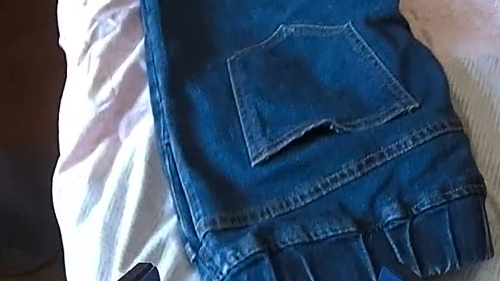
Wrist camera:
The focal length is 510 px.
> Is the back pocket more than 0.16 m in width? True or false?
False
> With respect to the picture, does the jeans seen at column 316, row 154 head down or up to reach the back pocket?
up
